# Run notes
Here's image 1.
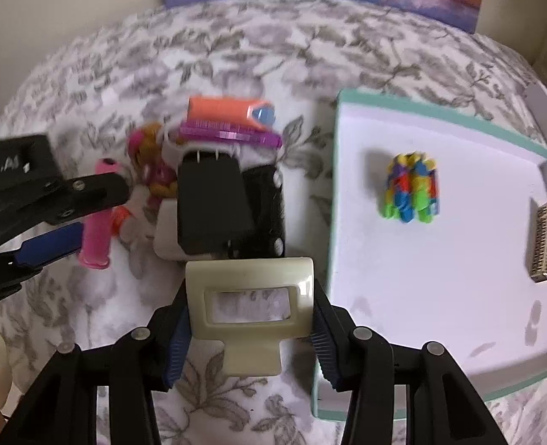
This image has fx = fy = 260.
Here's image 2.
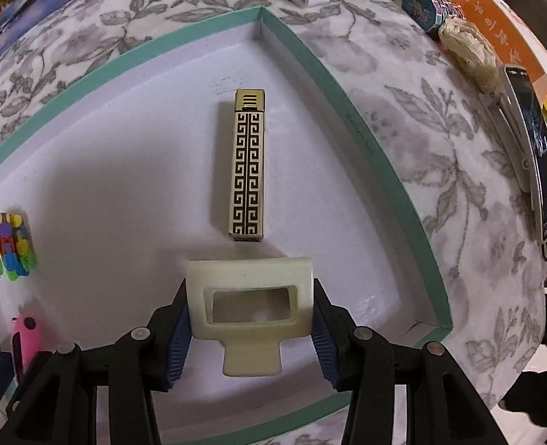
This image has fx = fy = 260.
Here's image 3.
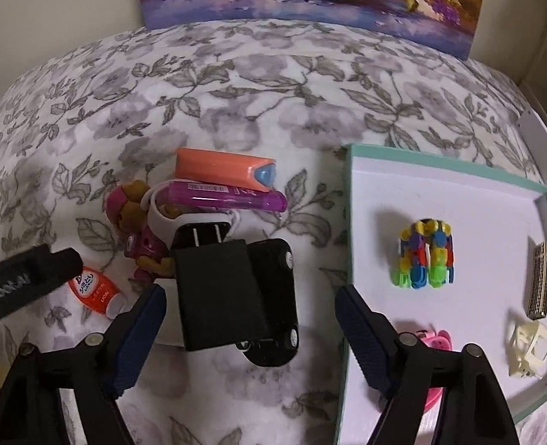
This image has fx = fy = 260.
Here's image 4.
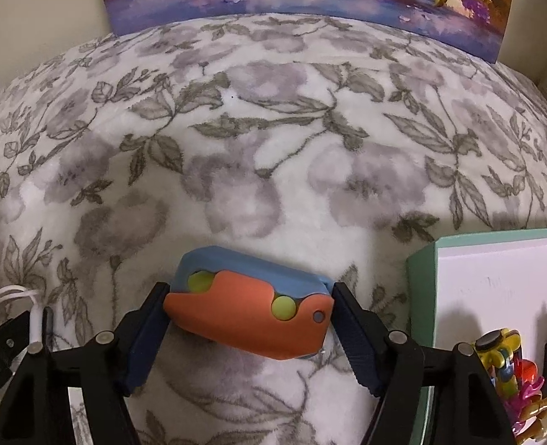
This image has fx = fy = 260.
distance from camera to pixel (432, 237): 13.3cm.
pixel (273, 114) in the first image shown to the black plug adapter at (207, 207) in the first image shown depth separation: 6.7cm.
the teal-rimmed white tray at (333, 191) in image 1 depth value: 16.1cm.
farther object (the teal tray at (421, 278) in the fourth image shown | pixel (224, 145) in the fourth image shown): Pixel (224, 145) in the fourth image shown.
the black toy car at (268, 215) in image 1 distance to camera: 15.7cm.
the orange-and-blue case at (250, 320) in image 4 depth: 9.6cm.
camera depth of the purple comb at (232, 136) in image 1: 18.2cm.
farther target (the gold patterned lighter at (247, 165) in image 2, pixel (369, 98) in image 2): Pixel (369, 98) in image 2.
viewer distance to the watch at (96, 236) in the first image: 12.0cm.
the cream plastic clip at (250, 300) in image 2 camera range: 11.8cm.
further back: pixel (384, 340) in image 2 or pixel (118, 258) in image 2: Pixel (118, 258) in image 2.
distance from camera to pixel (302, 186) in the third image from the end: 13.7cm.
